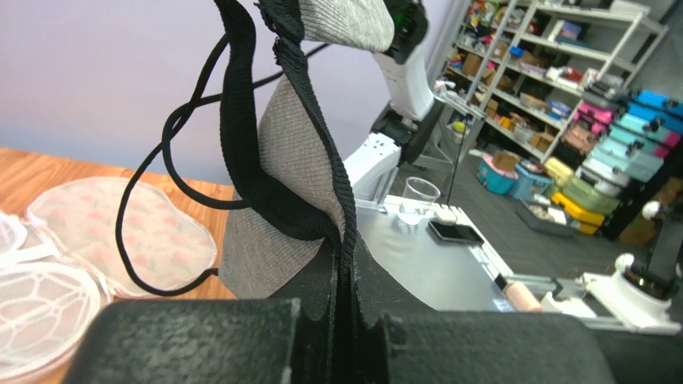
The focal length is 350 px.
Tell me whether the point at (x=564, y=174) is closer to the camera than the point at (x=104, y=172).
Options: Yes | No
No

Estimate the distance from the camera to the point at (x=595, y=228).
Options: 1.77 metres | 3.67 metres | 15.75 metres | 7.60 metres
3.67 metres

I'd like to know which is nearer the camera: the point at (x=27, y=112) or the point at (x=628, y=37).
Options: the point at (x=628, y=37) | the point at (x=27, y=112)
the point at (x=27, y=112)

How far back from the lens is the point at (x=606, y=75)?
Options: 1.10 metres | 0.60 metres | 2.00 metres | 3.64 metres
3.64 metres

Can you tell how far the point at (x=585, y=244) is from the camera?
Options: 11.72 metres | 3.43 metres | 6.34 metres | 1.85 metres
3.43 metres

